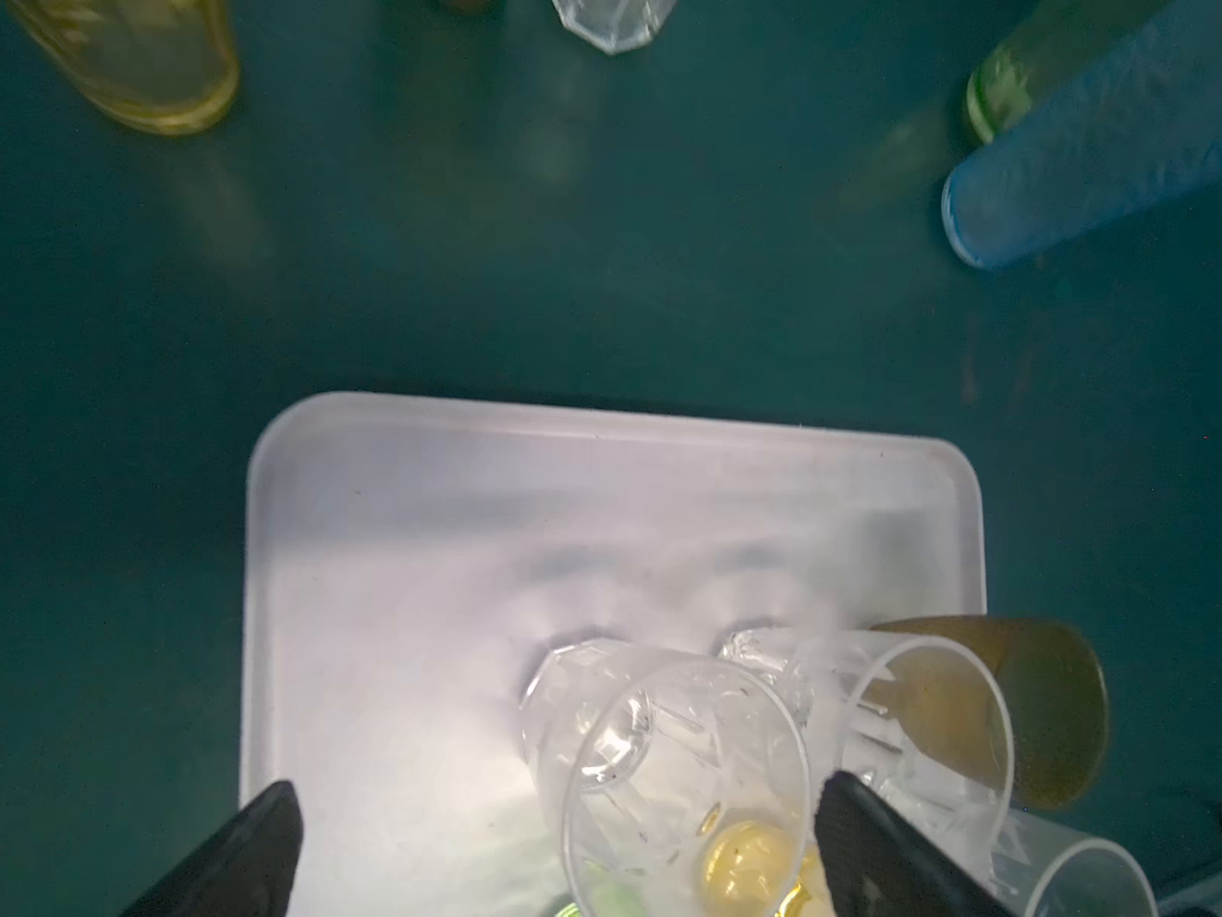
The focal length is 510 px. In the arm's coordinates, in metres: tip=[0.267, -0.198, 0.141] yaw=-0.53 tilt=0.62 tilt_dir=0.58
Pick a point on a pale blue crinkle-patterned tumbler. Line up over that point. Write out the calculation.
Pale blue crinkle-patterned tumbler: at (1136, 100)
Going straight down, the gripper lands at: (461, 658)
Gap right in the image: about 0.290 m
Gap up in the image: about 0.231 m
Image right, in the arm's axes = (cos(yaw), sin(yaw)) = (cos(-0.53), sin(-0.53)) = (0.863, -0.506)
Image up, in the arm's axes = (-sin(yaw), cos(yaw)) = (0.506, 0.863)
Move = gap right * image right + gap up * image up = 0.290 * (0.863, -0.506) + 0.231 * (0.506, 0.863) = (0.367, 0.053) m
New position = tip + move = (0.267, -0.198) + (0.367, 0.053) = (0.634, -0.145) m
Length of the move = sqrt(0.367^2 + 0.053^2) = 0.371 m
Lined up before moving (within 0.02 m)? 0.371 >= 0.02, so no
